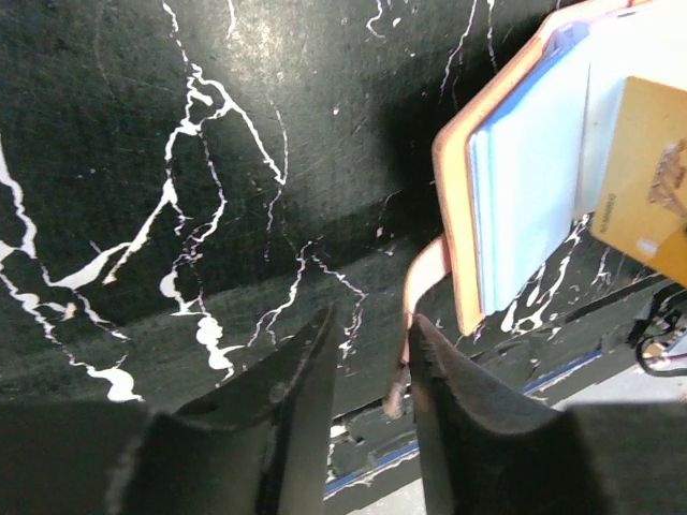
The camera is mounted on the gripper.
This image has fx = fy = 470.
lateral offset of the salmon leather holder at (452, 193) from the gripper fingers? For the salmon leather holder at (452, 193): 25 millimetres to the right.
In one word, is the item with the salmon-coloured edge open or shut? Open
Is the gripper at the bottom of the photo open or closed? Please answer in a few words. Partly open, with a gap between the fingers.
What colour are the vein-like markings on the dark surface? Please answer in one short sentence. The vein-like markings are white.
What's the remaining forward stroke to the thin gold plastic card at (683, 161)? Estimated 59 millimetres.
